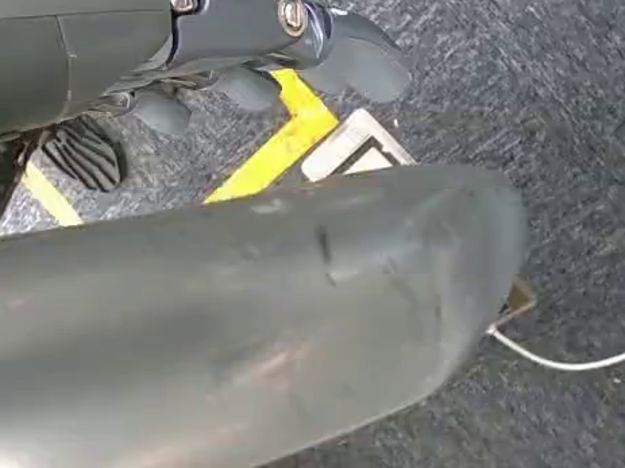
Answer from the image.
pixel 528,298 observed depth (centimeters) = 81
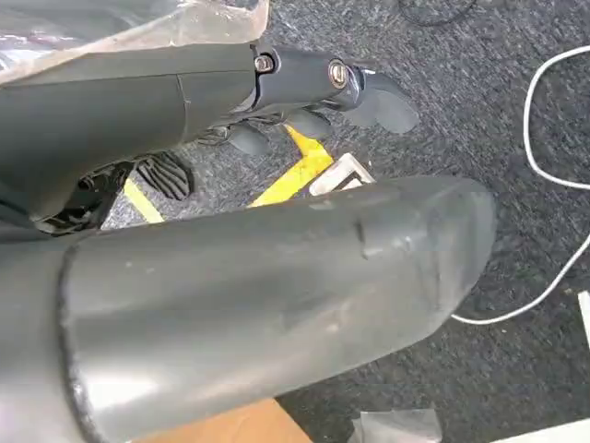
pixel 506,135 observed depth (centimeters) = 67
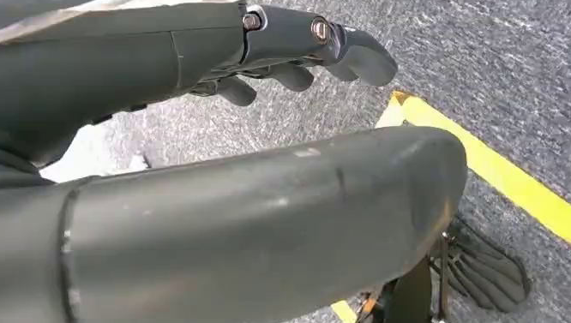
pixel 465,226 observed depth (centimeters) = 61
